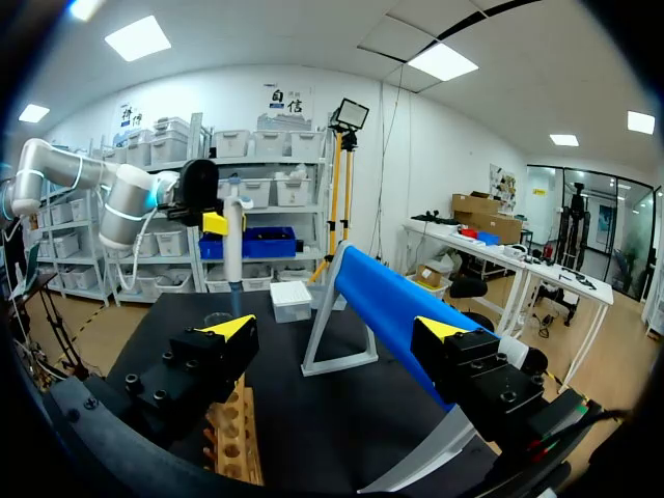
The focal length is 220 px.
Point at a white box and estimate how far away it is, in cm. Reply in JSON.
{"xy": [292, 298], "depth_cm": 57.3}
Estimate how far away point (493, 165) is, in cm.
320.8
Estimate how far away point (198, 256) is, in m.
1.627
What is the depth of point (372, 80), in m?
2.222
